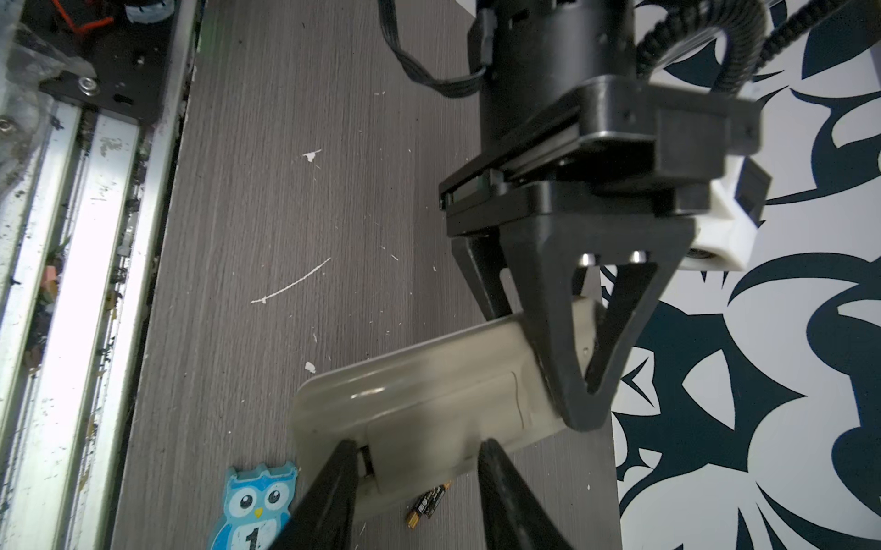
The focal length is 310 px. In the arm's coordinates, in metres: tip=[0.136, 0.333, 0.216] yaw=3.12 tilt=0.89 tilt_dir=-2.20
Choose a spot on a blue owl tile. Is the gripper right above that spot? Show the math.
Blue owl tile: pixel (258, 493)
Spot straight below the gripper: (407, 450)
Gap right in the picture: about -0.008 m
Gap up in the picture: about -0.064 m
Picture right, in the arm's axes = (cos(yaw), sin(yaw)) = (cos(3.12), sin(3.12)) = (-1.000, 0.022)
Picture up, in the arm's axes = (-sin(yaw), cos(yaw)) = (-0.022, -1.000)
Move = gap right * picture right + gap up * picture up = -0.008 * (-1.000, 0.022) + (-0.064) * (-0.022, -1.000) = (0.009, 0.064) m
Goal = tip + move = (0.136, 0.333) + (0.009, 0.064) = (0.145, 0.397) m
Distance to move = sqrt(0.009^2 + 0.064^2) = 0.065 m
Lined up (within 0.02 m)? 0.065 >= 0.02, so no
